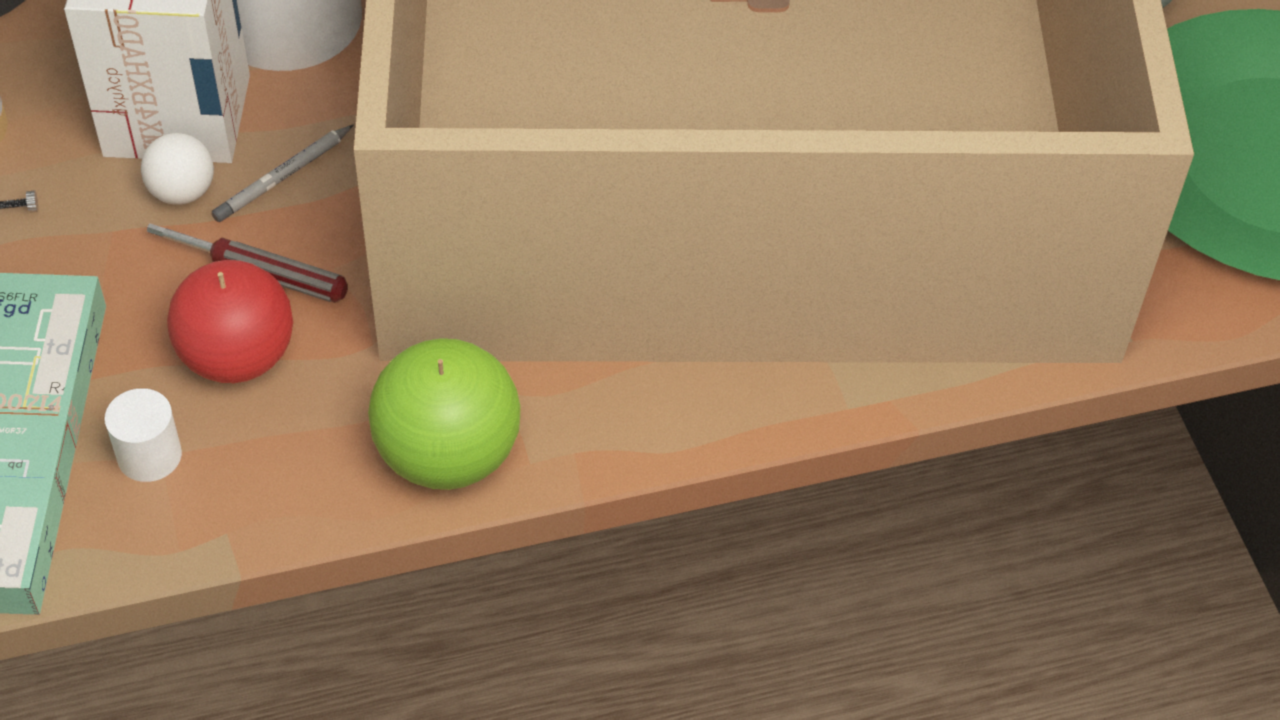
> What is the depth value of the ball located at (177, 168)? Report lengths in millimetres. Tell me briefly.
Looks like 1202 mm.
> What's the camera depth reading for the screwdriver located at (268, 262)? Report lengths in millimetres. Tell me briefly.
Around 1189 mm.
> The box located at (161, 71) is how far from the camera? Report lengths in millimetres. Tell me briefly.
Around 1191 mm.
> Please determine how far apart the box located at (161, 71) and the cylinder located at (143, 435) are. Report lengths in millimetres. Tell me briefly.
approx 217 mm
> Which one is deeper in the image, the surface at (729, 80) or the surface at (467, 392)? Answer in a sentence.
The surface at (729, 80), it's more distant.
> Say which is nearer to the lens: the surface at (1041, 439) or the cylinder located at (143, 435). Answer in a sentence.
It looks like the cylinder located at (143, 435) is nearer.
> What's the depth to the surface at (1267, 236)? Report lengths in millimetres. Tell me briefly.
Approximately 1228 mm.
